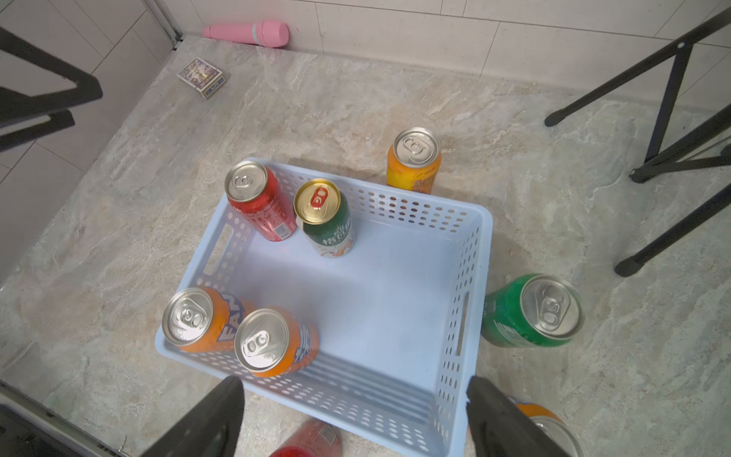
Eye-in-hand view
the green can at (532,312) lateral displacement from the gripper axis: right 0.16 meters
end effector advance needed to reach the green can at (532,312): 0.12 meters
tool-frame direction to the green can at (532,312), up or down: down
